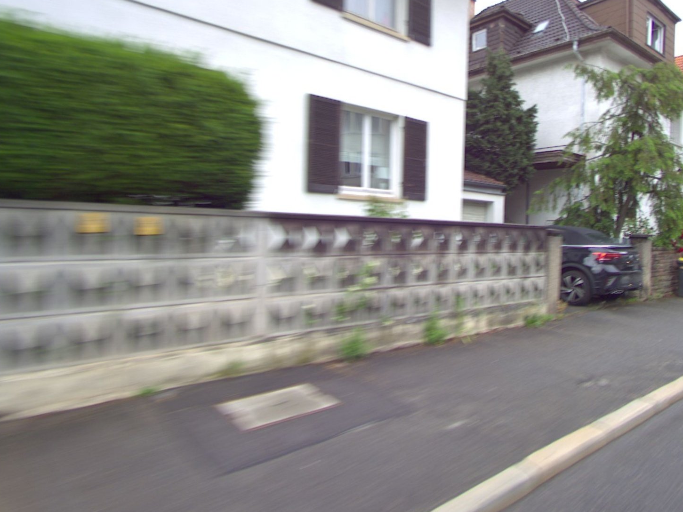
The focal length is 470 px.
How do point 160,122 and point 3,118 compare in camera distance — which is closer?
point 3,118

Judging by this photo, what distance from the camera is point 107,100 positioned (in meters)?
3.48

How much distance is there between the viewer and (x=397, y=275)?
544 centimetres

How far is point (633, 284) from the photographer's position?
8.58m

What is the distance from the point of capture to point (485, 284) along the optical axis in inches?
253

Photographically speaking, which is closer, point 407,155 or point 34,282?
point 34,282

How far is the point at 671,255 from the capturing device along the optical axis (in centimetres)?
1036

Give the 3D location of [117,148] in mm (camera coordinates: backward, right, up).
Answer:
(-3599, -1649, 771)

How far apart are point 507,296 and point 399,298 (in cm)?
214

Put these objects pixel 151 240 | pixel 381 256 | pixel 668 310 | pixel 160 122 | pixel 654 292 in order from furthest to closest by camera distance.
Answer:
pixel 654 292 → pixel 668 310 → pixel 381 256 → pixel 151 240 → pixel 160 122

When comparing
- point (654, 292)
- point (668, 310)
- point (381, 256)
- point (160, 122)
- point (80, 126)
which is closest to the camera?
point (80, 126)

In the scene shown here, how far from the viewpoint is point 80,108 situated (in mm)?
3436

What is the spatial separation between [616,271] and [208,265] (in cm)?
762

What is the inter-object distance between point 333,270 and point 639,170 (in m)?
9.78

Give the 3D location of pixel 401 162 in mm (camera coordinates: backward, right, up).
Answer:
(-9381, 1242, 1835)

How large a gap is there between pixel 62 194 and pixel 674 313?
948cm

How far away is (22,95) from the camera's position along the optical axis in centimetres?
325

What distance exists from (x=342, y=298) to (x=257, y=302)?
0.97 m

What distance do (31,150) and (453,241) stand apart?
4501 millimetres

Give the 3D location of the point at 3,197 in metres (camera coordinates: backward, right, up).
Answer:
(-3.34, -2.27, 0.38)

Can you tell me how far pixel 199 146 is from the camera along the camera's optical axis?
3957 mm

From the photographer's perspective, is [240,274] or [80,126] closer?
[80,126]

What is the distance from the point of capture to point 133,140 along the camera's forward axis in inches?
143
